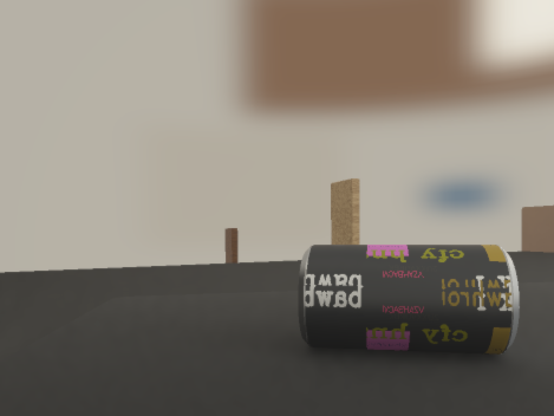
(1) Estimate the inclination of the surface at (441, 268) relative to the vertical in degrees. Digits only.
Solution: 39
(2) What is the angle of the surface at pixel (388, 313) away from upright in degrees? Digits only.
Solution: 8
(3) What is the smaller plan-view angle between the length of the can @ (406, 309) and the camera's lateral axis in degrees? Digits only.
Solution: 14
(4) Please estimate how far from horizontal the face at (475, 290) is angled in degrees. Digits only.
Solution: 73
